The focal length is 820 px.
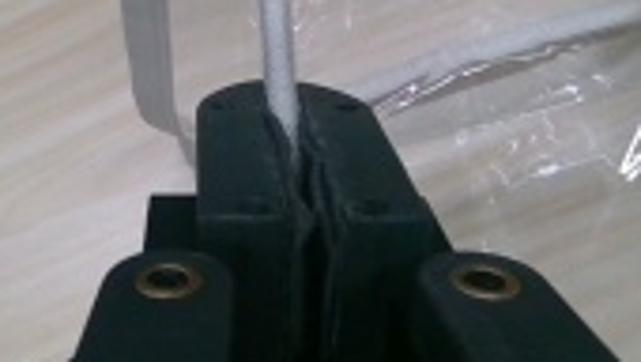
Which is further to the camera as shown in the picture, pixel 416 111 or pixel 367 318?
pixel 416 111

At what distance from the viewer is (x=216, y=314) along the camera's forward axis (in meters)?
0.069

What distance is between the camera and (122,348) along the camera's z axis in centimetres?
6.4

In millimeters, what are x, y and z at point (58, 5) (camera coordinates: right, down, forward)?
(-116, -77, 347)

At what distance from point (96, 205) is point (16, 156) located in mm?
44

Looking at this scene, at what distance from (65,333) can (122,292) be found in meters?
0.243

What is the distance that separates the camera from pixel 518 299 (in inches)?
2.93

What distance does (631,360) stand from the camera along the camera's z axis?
0.891ft

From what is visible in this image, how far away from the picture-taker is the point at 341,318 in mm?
84

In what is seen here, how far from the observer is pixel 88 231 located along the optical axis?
30.9 centimetres

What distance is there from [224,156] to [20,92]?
272 mm

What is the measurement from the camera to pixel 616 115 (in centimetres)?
29.8

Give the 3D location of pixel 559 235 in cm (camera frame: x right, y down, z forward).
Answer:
(7.8, 1.7, 28.7)

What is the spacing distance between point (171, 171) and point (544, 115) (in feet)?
0.452

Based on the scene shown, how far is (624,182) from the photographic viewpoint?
29.0cm

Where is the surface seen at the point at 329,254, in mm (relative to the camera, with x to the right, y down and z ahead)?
(1, 7, 84)

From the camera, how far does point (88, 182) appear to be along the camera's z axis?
31.6cm
